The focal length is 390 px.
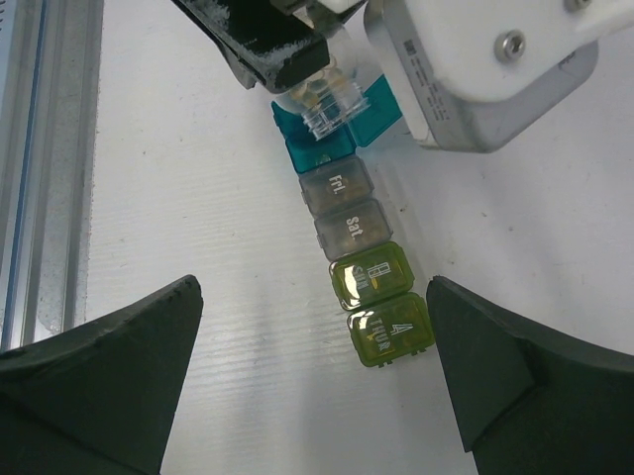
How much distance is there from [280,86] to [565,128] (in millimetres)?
203

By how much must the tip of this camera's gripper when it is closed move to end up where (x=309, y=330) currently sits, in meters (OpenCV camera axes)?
(-0.004, 0.034, 0.074)

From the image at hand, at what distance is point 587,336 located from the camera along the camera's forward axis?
200 mm

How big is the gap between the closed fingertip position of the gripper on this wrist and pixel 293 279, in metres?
0.086

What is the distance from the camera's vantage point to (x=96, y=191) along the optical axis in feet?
0.901

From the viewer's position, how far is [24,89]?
31.7 cm

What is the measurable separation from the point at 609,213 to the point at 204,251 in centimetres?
24.2

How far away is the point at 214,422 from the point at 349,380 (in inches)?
3.16

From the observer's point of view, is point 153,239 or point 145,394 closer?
point 145,394

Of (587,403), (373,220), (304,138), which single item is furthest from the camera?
(304,138)

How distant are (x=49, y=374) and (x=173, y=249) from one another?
0.193 metres

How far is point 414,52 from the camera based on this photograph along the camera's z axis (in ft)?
0.254

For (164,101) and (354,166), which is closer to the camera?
(354,166)

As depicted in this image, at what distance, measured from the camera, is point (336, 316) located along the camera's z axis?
0.224 m

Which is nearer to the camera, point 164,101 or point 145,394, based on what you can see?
point 145,394

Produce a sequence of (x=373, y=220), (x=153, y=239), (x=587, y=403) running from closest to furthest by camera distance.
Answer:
1. (x=587, y=403)
2. (x=373, y=220)
3. (x=153, y=239)

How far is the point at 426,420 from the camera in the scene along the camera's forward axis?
0.659ft

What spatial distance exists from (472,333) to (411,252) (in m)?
0.121

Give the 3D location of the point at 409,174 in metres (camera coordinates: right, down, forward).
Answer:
(0.057, -0.041, 0.242)

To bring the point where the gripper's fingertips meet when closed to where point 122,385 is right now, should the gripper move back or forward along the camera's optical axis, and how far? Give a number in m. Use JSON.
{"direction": "back", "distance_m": 0.059}

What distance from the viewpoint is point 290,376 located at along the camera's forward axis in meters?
0.218

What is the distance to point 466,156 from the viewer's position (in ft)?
0.785

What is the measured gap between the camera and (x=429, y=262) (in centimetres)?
22.4

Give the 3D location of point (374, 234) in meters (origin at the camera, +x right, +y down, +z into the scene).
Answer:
(0.031, -0.003, 0.211)

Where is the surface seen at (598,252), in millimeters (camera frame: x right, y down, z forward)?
(155, 7, 211)

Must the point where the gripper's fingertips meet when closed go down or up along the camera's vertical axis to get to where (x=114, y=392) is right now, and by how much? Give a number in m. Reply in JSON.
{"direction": "down", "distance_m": 0.017}

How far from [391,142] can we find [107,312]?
214mm
